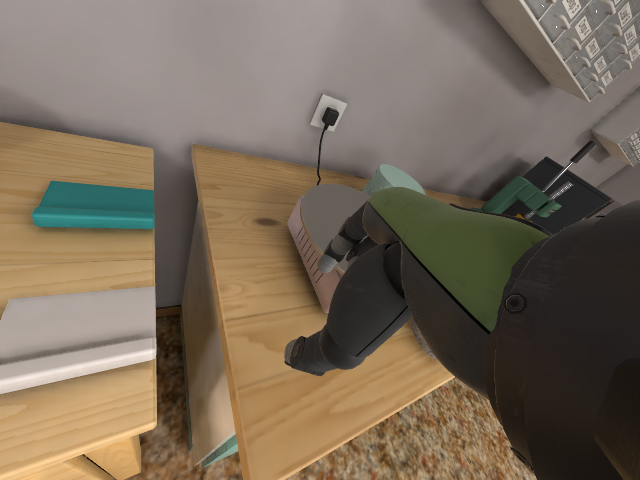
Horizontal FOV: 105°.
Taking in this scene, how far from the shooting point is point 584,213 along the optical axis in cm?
103.7

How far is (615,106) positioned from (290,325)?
193.8 cm

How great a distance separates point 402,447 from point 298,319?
125.3 centimetres

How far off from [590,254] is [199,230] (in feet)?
2.555

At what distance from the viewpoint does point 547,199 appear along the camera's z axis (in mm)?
944

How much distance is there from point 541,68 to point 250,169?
3.332 ft

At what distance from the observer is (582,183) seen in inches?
41.00

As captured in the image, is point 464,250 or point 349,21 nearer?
point 464,250

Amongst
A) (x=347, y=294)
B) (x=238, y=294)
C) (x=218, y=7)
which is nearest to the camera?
(x=347, y=294)

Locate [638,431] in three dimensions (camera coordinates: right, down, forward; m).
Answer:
(0.025, 0.015, 0.020)

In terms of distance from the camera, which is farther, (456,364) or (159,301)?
(159,301)

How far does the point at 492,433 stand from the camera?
1.473 meters

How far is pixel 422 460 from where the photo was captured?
47.23 inches

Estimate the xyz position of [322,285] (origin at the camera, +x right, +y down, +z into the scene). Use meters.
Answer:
(0.004, 0.079, 0.430)

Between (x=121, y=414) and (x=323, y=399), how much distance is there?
233mm

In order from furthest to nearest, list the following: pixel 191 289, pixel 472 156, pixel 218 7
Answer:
1. pixel 472 156
2. pixel 191 289
3. pixel 218 7

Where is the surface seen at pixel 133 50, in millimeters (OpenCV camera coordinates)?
(-340, -345, 453)

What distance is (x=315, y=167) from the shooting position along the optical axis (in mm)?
822

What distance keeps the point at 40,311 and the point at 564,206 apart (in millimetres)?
1623

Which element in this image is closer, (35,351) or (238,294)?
(35,351)

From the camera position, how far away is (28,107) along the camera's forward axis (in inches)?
18.02

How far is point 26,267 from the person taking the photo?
0.315 metres

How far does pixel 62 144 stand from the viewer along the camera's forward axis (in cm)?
46.7
